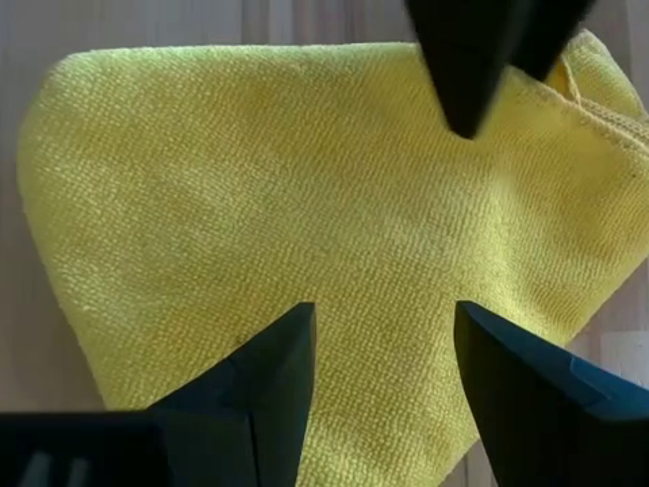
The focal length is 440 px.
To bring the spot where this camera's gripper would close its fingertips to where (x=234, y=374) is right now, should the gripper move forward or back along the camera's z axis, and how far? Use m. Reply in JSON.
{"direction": "back", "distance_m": 0.039}

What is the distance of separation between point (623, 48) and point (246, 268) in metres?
0.211

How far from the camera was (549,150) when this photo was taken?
6.46 inches

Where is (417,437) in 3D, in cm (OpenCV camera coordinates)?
(3.1, 6.5, 14.6)

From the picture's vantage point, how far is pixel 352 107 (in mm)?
158

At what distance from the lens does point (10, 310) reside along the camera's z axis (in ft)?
0.475

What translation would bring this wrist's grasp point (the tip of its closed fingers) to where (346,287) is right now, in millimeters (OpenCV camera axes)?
(-8, -4, 42)

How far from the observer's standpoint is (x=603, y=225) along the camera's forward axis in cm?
16.6

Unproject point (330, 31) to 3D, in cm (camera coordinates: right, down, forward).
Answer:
(0.3, -8.5, 17.7)

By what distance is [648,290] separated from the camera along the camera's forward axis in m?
0.196

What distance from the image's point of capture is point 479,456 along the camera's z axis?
0.564ft

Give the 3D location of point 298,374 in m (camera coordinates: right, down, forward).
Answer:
(-0.005, 0.025, 0.083)

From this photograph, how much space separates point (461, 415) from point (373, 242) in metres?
0.068

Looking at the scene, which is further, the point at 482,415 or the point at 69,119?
the point at 69,119

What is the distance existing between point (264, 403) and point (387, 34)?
0.545 ft

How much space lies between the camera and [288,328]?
89 mm

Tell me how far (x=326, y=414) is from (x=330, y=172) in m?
0.082

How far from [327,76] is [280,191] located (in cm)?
4.5

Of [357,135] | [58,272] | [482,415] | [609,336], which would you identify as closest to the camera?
[482,415]

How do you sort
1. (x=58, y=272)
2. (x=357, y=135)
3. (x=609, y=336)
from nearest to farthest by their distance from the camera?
(x=58, y=272) → (x=357, y=135) → (x=609, y=336)

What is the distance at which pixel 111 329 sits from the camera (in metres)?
0.135

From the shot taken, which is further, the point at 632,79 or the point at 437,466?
the point at 632,79

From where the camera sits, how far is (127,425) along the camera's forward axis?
0.117 feet

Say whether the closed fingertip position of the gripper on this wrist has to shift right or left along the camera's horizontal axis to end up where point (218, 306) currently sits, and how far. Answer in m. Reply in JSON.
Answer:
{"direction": "left", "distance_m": 0.050}

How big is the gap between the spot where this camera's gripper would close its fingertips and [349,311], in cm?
4.2

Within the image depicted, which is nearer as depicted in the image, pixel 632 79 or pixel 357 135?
pixel 357 135

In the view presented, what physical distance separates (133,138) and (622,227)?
18.3cm
